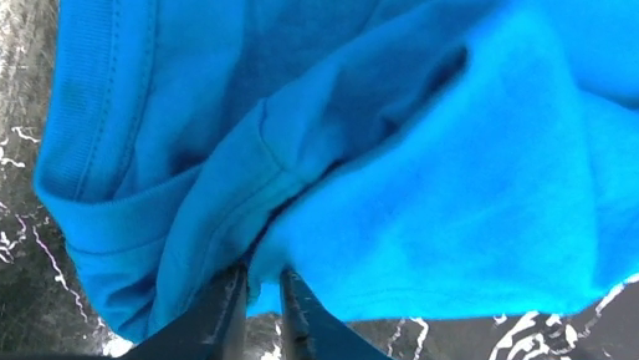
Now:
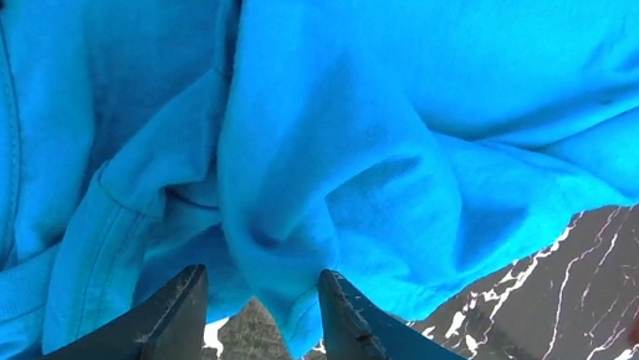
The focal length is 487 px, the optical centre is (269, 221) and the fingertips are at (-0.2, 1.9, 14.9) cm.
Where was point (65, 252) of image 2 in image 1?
[196, 193]
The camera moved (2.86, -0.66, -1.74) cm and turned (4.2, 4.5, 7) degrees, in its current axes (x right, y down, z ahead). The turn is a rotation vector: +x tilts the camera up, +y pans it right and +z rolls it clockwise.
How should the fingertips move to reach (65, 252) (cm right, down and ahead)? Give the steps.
Same point in image 1: (196, 193)
Lens distortion: small
Without the rotation = (196, 193) rotated by (-4.2, -4.5, -7) degrees = (156, 240)
Parallax in x = 156 − 65 = 91 px
Pixels from centre = 156 − 269 = -113 px
Depth = (focal length × move right − pixels from centre × move ahead) / parallax = (487 × 2.86 − (-113) × (-1.74)) / 91 = (1392.82 − 196.62) / 91 = 1196.2 / 91 = 13.1 cm
Right of the camera = (x − centre x) × depth / focal length = (65 − 269) × 13.1 / 487 = -5.5 cm
Down from the camera = (y − centre y) × depth / focal length = (252 − 221) × 13.1 / 487 = 0.8 cm
Offset = (right, down, depth) − fingertips = (-5.5, 0.8, 13.1) − (-0.2, 1.9, 14.9) = (-5.3, -1.1, -1.8) cm
If I closed now, would that point be between the fingertips? no
